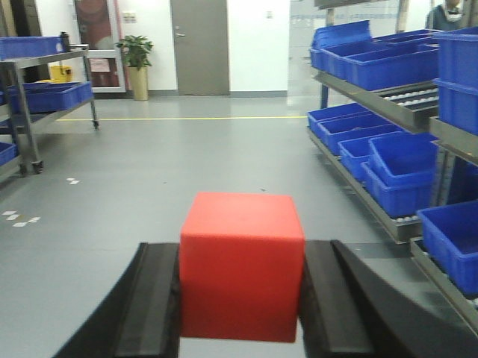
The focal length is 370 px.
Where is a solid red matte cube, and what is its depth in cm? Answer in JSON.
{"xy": [241, 247], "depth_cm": 10.2}
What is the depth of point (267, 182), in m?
2.604
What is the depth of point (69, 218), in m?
2.161
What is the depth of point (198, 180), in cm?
264.8
